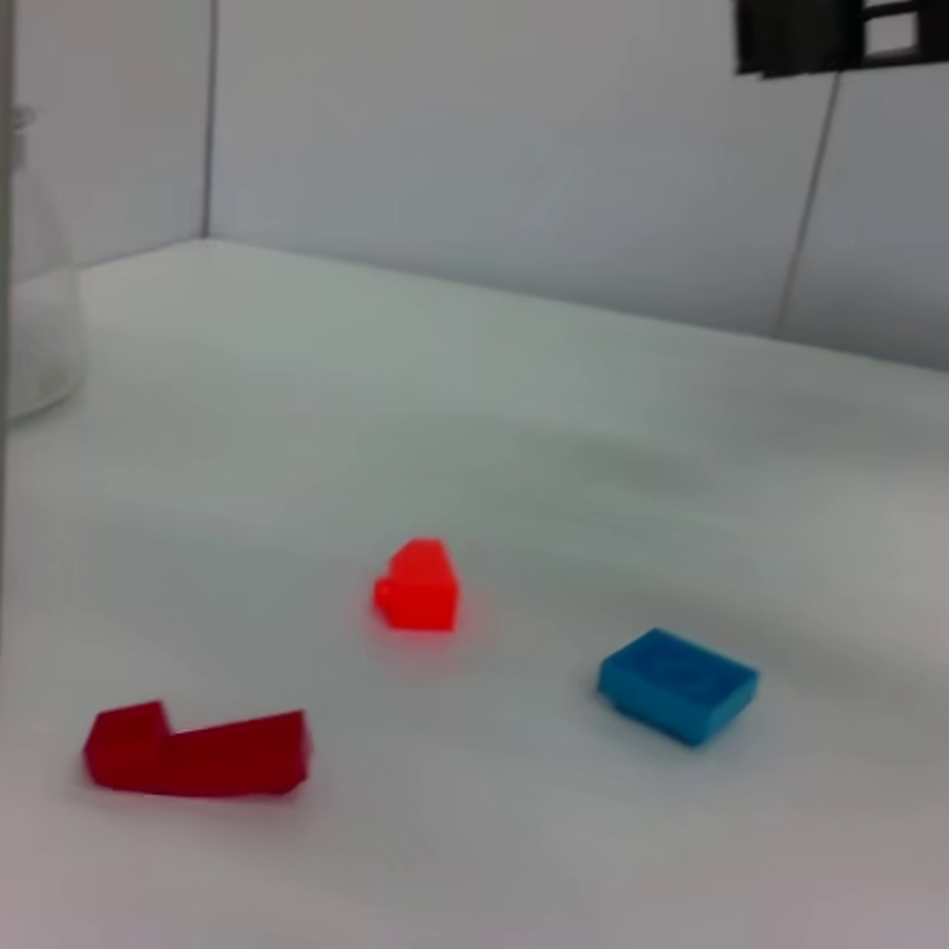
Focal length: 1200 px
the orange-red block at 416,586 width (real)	2.5 cm
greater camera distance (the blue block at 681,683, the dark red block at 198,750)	the blue block
